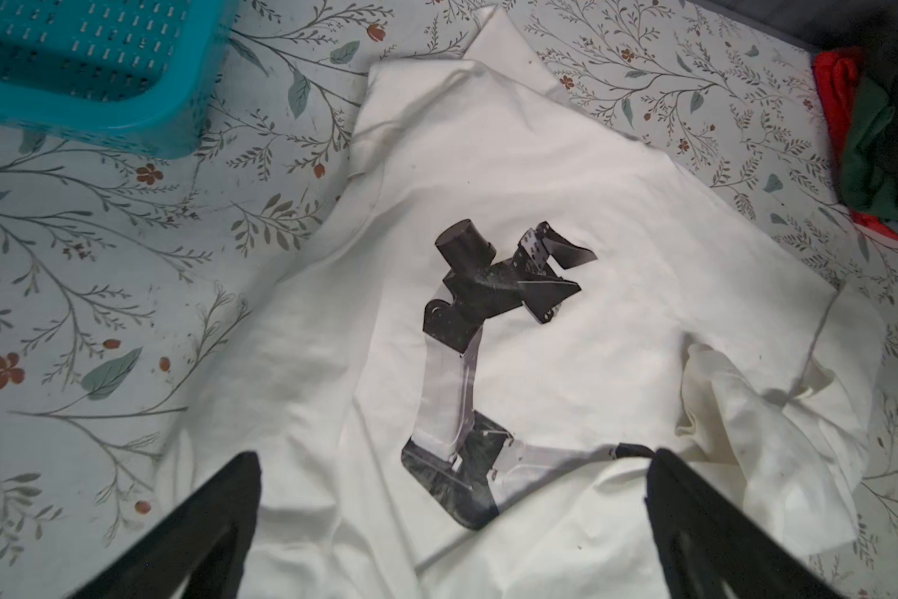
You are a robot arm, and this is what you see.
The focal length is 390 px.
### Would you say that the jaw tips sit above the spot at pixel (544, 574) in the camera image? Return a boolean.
true

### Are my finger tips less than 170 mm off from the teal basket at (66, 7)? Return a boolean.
false

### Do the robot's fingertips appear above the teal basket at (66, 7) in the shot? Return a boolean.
false

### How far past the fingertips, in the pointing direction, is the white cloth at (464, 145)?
roughly 256 mm

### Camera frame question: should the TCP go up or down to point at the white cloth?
up

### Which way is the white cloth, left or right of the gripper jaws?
right

